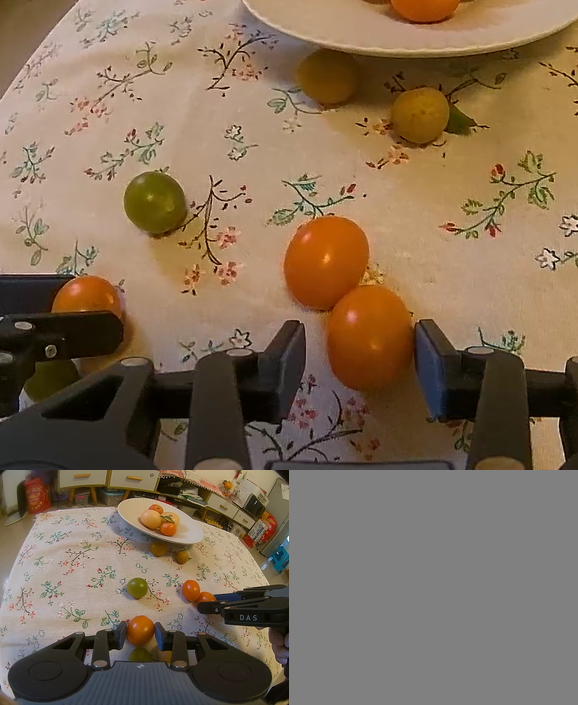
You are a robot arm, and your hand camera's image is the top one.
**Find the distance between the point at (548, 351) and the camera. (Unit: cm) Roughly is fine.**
15 centimeters

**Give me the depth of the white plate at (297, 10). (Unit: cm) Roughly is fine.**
23 centimeters

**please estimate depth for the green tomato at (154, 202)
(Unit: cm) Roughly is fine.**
21 centimeters

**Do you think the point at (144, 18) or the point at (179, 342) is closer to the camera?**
the point at (179, 342)

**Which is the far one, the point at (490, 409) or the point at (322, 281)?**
the point at (322, 281)

